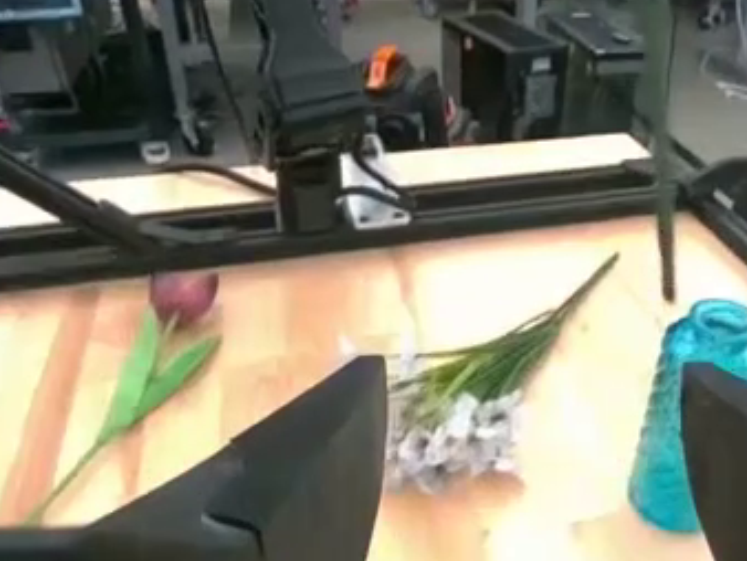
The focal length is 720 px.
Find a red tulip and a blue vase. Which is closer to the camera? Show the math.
Red tulip: pixel (184, 290), depth ≈ 52.2 cm
Blue vase: pixel (714, 336), depth ≈ 34.7 cm
Depths: 34.7 < 52.2
Closer: blue vase
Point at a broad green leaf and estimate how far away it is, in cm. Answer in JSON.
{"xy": [140, 365], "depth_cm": 47.7}
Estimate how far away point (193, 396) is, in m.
0.47
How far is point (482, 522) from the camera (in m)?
0.40
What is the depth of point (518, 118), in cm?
226.1
